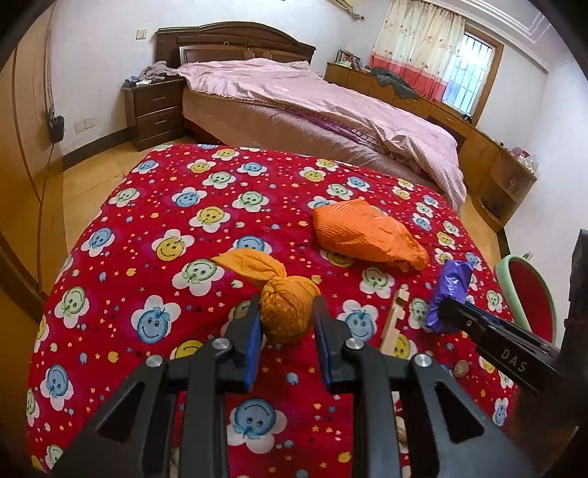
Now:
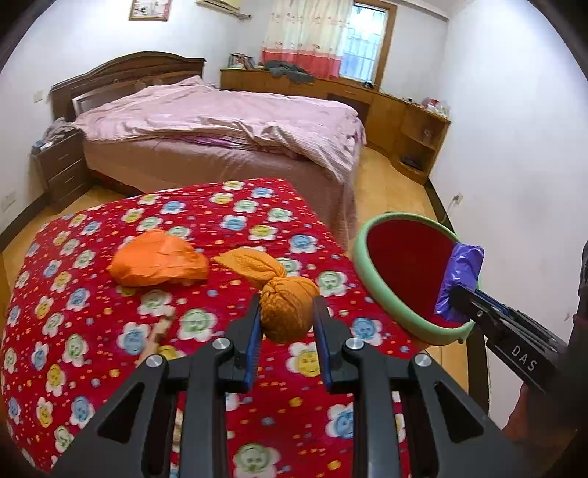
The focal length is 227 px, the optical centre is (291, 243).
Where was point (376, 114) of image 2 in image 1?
[469, 150]
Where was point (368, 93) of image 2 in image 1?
[466, 126]
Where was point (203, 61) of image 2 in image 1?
[313, 49]
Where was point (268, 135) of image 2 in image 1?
[399, 143]
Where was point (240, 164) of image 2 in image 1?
[366, 162]
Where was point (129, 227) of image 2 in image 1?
[313, 186]
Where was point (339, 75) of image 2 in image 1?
[441, 100]
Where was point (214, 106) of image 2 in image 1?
[332, 96]
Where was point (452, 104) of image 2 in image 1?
[541, 162]
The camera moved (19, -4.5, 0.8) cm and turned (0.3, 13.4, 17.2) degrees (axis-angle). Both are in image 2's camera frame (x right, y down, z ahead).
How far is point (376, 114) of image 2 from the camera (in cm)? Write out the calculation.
Same point in image 1: (469, 150)
Lens distortion: too large to triangulate
Depth by eye ≈ 241.5 cm
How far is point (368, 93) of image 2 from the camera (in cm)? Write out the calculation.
Same point in image 1: (466, 126)
Lens distortion: too large to triangulate
Depth by eye ≈ 233.2 cm
